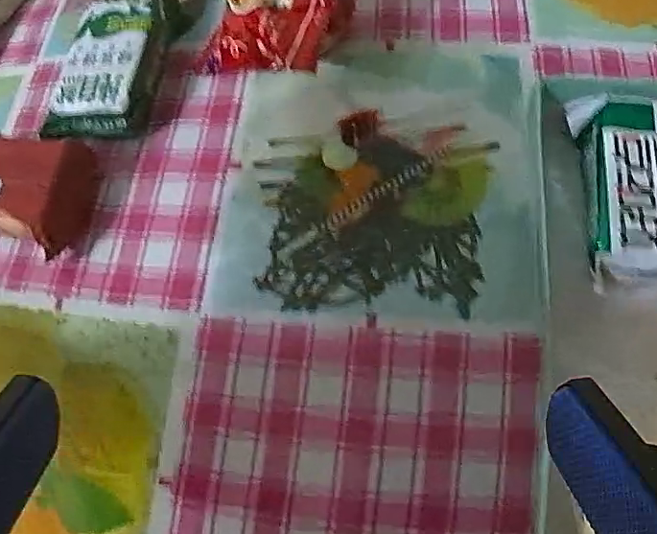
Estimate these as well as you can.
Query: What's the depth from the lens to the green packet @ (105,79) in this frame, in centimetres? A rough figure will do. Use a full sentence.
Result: In camera coordinates, the green packet @ (105,79) has a depth of 23 centimetres.
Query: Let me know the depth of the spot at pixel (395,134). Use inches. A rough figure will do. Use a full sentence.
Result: From the viewpoint of this photo, the spot at pixel (395,134) is 9 inches away.
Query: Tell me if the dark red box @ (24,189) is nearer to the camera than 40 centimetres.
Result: yes
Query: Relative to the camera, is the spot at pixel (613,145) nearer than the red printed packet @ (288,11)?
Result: yes
